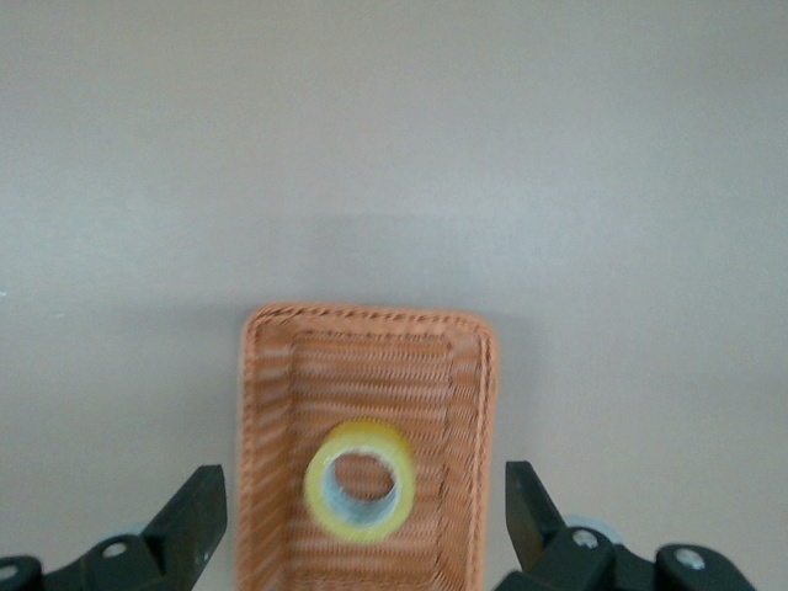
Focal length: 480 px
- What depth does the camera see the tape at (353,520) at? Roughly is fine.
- 498 mm
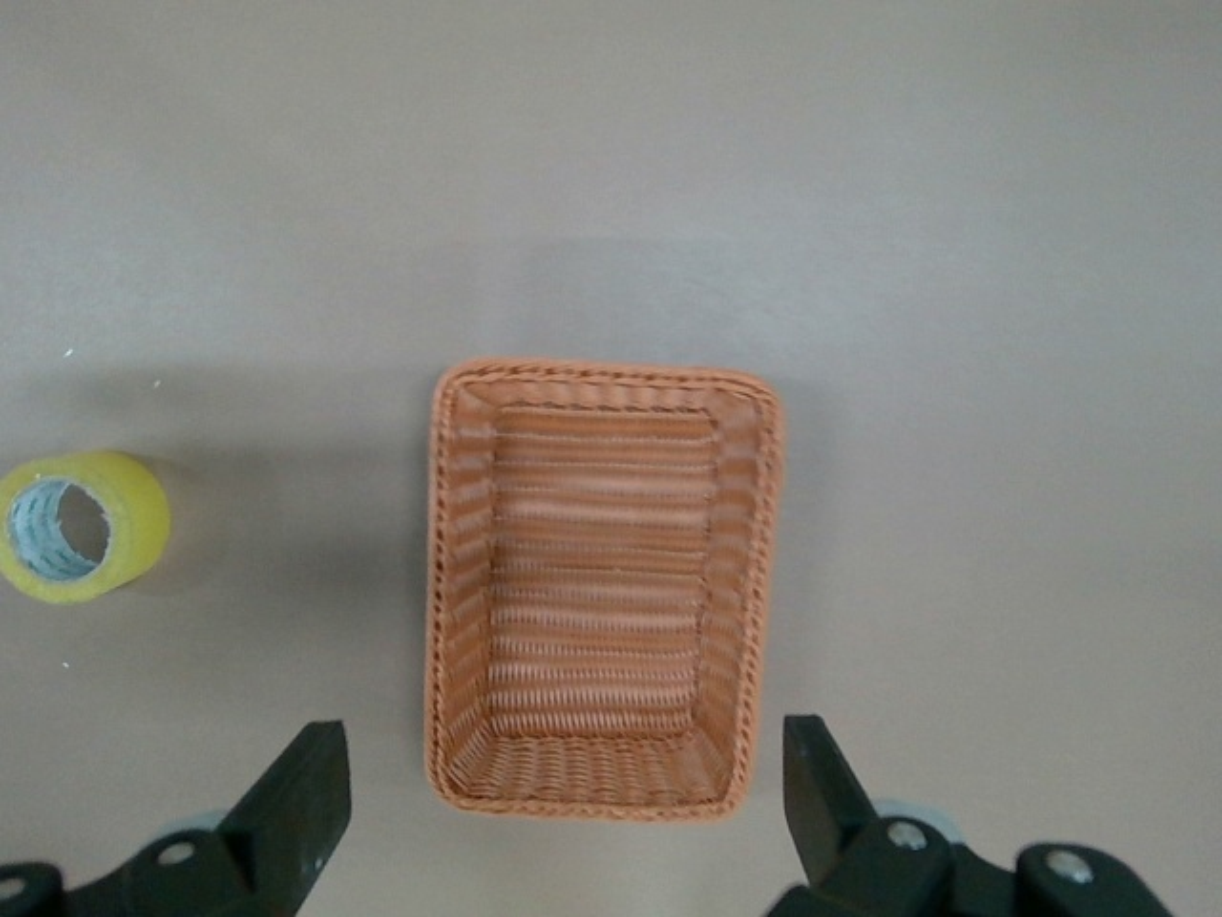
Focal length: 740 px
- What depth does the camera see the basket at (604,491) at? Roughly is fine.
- 576 mm
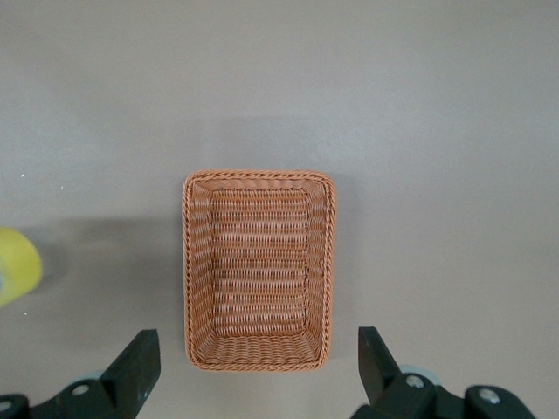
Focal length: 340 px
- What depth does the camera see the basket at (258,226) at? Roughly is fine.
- 601 mm
